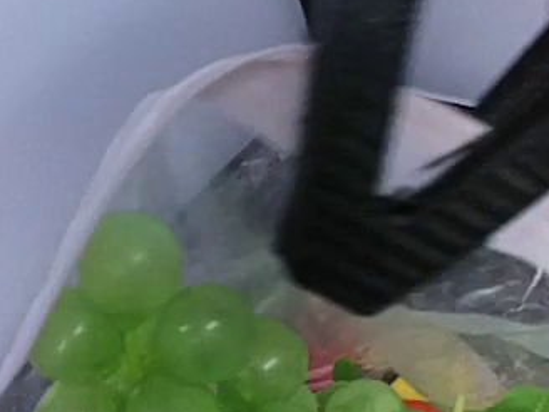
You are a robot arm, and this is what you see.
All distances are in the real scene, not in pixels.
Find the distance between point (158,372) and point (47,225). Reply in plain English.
Straight-line distance, point (158,372) to point (47,225): 42.8 centimetres.
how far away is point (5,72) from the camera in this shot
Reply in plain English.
The range from the camera to point (5,72) is 42.5 centimetres.
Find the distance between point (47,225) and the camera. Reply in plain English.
The camera is separated from point (47,225) by 49.4 centimetres.
